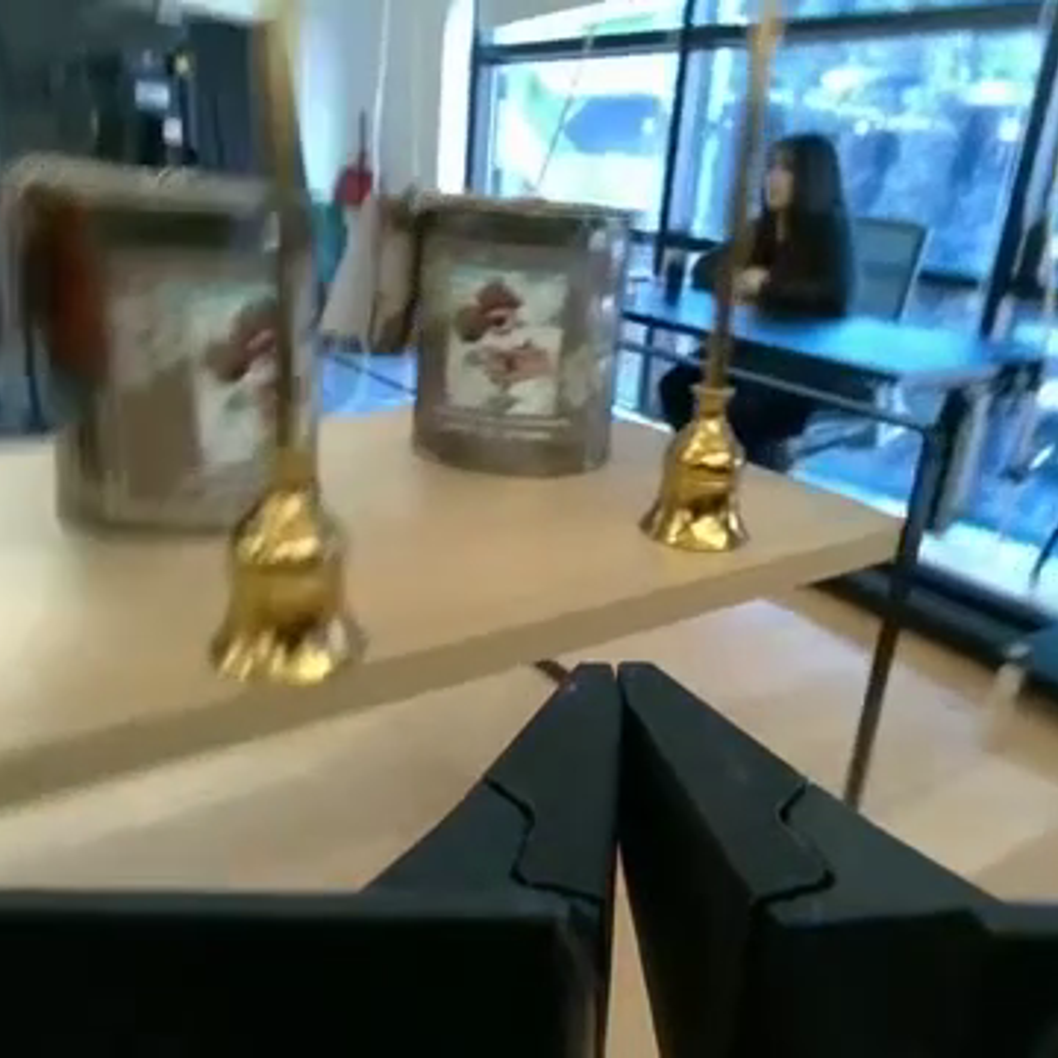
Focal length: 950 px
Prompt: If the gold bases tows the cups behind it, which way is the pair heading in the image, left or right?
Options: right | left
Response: left

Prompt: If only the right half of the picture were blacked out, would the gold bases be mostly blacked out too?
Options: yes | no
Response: no

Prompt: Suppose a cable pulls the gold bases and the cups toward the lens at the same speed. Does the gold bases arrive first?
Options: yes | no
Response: yes

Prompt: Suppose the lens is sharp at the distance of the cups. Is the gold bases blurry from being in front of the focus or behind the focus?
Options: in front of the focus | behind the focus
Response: in front of the focus

